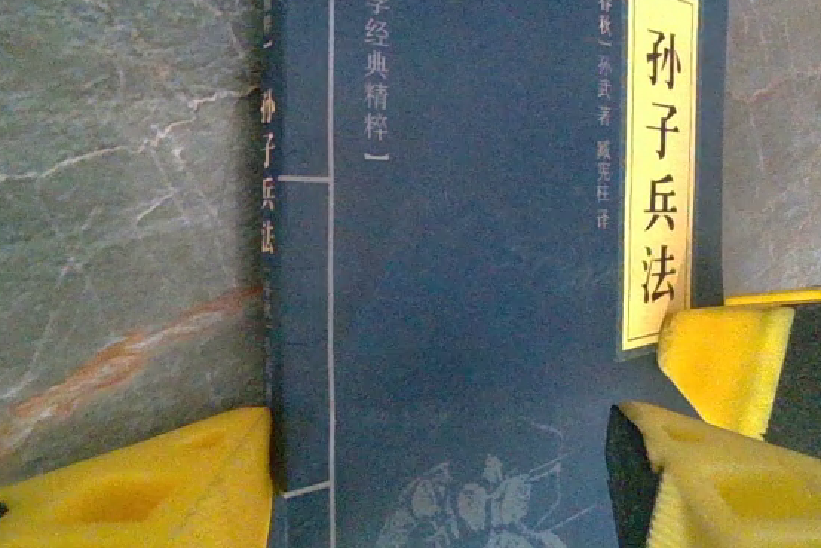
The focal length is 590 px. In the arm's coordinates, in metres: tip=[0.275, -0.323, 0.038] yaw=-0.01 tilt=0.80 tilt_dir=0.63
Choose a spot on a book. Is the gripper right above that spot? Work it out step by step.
Book: at (498, 40)
Going straight down, the gripper lands at: (404, 413)
Error right in the image ≈ 0.022 m
Error up in the image ≈ 0.069 m
Image right, in the arm's axes = (cos(yaw), sin(yaw)) = (cos(-0.01), sin(-0.01)) = (1.000, -0.010)
Image up, in the arm's axes = (-sin(yaw), cos(yaw)) = (0.010, 1.000)
Move = error right × image right + error up × image up = 0.022 × (1.000, -0.010) + 0.069 × (0.010, 1.000) = (0.023, 0.069) m
Goal = tip + move = (0.275, -0.323) + (0.023, 0.069) = (0.298, -0.254) m
Length of the move = √(0.023² + 0.069²) = 0.073 m
Lined up (within 0.02 m)? 0.073 ≥ 0.02, so no
